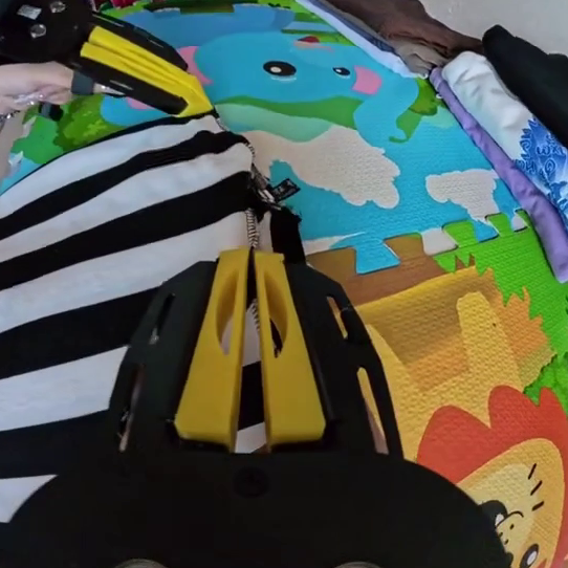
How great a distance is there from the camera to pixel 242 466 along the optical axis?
5.1 cm

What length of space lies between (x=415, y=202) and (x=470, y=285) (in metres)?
0.136

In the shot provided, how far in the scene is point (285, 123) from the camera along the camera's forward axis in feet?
1.362

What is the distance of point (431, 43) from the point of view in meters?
0.492

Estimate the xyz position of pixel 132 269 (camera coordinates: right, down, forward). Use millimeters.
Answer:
(-141, -12, 252)

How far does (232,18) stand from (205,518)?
891mm

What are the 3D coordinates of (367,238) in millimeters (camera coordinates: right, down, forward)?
(102, -54, 351)

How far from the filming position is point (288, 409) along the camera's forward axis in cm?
6.7

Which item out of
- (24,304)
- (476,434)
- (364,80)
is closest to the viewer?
(24,304)

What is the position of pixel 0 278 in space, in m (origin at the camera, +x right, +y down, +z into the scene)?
(-0.309, 0.001, 0.229)

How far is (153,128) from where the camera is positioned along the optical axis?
0.316 metres

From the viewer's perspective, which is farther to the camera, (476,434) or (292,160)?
(292,160)

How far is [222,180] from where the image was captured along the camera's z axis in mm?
287

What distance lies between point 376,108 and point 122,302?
51.8 cm

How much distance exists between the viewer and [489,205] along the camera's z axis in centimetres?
41.9

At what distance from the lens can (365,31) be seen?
0.534 m

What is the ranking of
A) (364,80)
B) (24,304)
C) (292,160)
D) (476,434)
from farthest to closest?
(364,80)
(292,160)
(476,434)
(24,304)

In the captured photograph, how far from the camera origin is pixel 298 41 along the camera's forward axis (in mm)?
541

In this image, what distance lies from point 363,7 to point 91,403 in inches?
36.45

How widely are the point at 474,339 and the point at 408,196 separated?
0.689 ft

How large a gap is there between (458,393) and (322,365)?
11.76 inches

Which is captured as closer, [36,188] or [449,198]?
[36,188]
